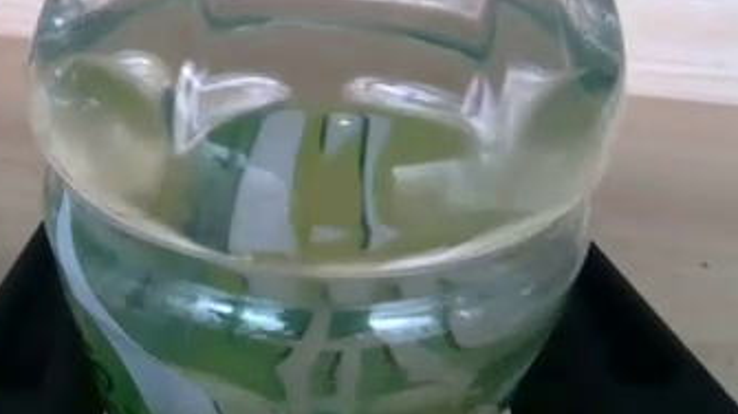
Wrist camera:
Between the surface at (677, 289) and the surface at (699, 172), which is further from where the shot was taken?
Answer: The surface at (699, 172).
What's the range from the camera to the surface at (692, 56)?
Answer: 0.461 metres.
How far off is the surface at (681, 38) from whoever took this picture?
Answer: 0.455 metres.
